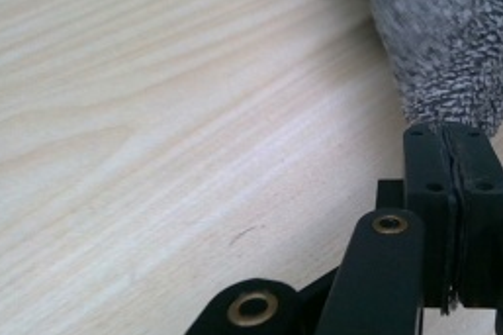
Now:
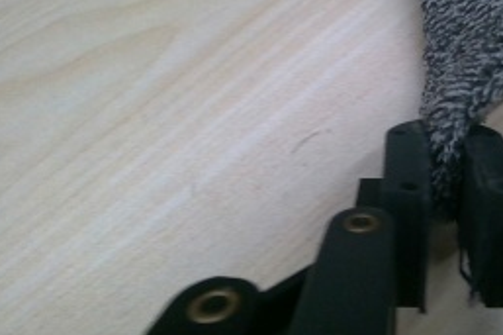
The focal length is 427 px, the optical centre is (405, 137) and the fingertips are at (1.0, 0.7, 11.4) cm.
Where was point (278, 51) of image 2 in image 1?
[224, 154]
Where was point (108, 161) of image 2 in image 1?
[50, 250]
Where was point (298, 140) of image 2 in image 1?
[236, 233]
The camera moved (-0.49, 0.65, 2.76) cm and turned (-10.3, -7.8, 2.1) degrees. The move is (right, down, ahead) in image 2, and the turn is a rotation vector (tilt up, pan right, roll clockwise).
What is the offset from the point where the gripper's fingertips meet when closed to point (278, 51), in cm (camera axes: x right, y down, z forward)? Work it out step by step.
Match in image 1: (224, 154)
Lens distortion: small
With the camera's turn undone = (224, 154) rotated by (10.3, 7.8, -2.1) degrees = (288, 83)
Disparity in y = 83 - 51 = 32 px
Pixels from centre = 83 - 137 = -54 px
Depth = (focal length * move down - pixels from centre * move ahead) / disparity = (427 * 0.65 - (-54) * 2.76) / 32 = (277.55 - (-149.04)) / 32 = 426.59 / 32 = 13.3 cm
Right of the camera = (x - centre x) * depth / focal length = (278 - 405) * 13.3 / 427 = -4.0 cm
Down from the camera = (y - centre y) * depth / focal length = (51 - 137) * 13.3 / 427 = -2.7 cm
Offset = (right, down, depth) - fingertips = (-4.0, -2.7, 13.3) - (1.0, 0.7, 11.4) = (-5.0, -3.4, 1.9) cm
Between the fingers? no
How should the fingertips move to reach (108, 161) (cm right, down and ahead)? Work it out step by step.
Match in image 1: (50, 250)
Lens distortion: small
With the camera's turn undone = (50, 250) rotated by (10.3, 7.8, -2.1) degrees = (150, 174)
Disparity in x = 150 - 108 = 42 px
Pixels from centre = 150 - 405 = -255 px
Depth = (focal length * move right - pixels from centre * move ahead) / disparity = (427 * (-0.49) - (-255) * 2.76) / 42 = (-209.23 - (-703.8)) / 42 = 494.57 / 42 = 11.8 cm
Right of the camera = (x - centre x) * depth / focal length = (108 - 405) * 11.8 / 427 = -8.2 cm
Down from the camera = (y - centre y) * depth / focal length = (161 - 137) * 11.8 / 427 = 0.7 cm
Offset = (right, down, depth) - fingertips = (-8.2, 0.7, 11.8) - (1.0, 0.7, 11.4) = (-9.2, 0.0, 0.4) cm
Between the fingers? no
